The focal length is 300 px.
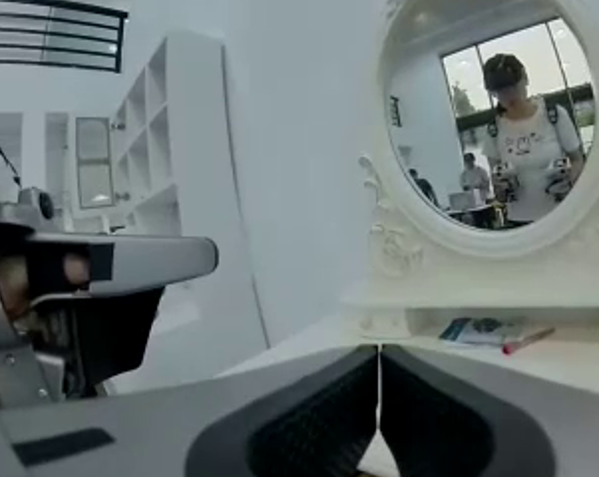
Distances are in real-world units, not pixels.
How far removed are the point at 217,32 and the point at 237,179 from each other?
74.3 centimetres

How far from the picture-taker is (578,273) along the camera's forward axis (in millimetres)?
399

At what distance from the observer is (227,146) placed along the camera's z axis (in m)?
1.259

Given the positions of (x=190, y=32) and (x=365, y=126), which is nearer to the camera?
(x=365, y=126)

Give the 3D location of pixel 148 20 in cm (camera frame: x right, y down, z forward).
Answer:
(-141.2, -179.2, 218.3)

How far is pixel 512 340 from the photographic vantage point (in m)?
0.440

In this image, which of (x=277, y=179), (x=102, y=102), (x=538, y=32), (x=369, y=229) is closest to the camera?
(x=538, y=32)

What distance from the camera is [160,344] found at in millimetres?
1056

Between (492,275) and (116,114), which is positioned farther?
(116,114)

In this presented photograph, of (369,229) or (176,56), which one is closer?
(369,229)

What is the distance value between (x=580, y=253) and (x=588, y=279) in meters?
0.051

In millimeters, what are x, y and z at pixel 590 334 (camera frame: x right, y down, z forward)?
(474, 188, 357)

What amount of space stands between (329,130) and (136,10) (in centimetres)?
323.8

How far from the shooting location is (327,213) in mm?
893

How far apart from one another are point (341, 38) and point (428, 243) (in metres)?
0.606

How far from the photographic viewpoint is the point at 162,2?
6.217 feet

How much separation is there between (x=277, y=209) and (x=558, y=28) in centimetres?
97.2

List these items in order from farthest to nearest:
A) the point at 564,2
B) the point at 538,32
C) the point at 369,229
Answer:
the point at 369,229 → the point at 538,32 → the point at 564,2

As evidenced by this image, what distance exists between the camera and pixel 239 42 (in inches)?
44.69

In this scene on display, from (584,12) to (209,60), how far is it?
134.4 cm

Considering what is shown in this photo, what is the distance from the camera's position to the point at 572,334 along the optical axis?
1.255ft

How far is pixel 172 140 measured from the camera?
1114 millimetres

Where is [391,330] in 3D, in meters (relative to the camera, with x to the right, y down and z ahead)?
(0.185, 0.199, 0.608)
